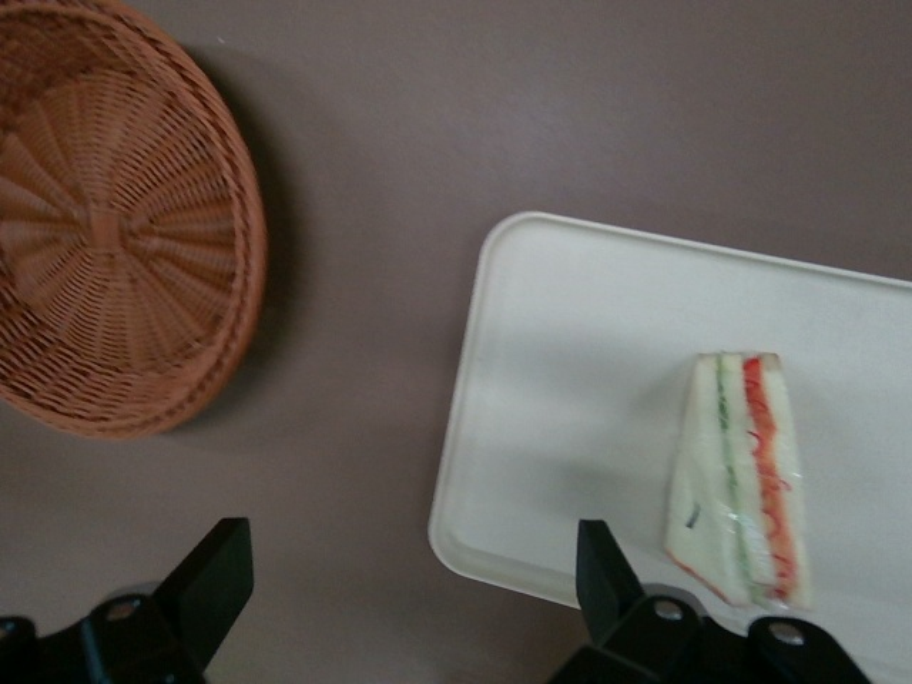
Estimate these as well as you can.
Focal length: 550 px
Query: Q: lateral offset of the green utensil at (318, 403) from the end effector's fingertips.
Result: The camera can't see the green utensil from here.
